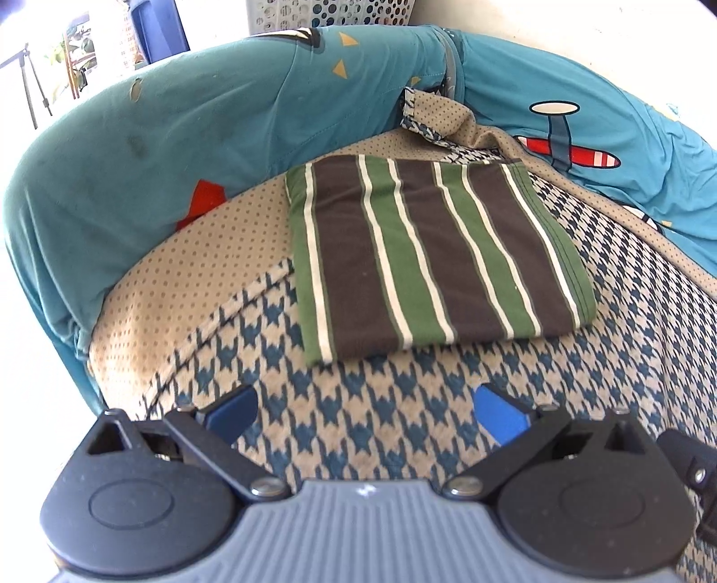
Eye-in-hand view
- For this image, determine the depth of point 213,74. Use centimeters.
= 18.8
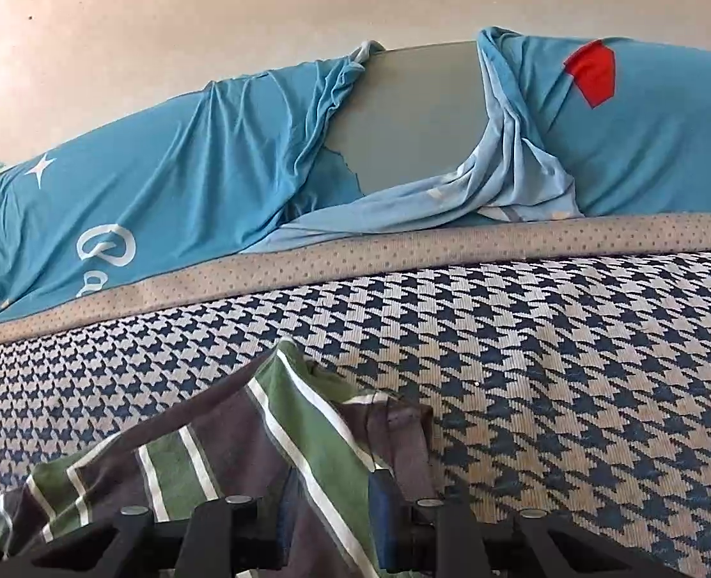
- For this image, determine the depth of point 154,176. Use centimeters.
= 40.4
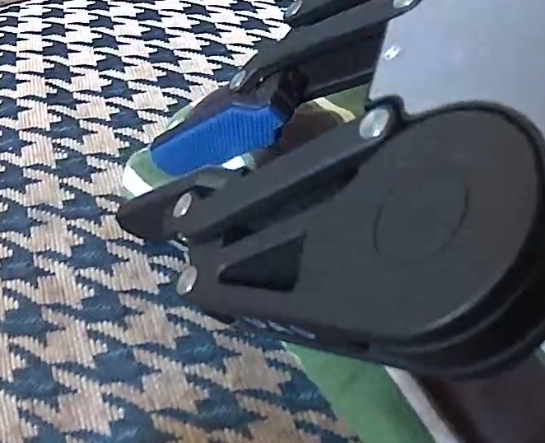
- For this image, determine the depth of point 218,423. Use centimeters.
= 15.6
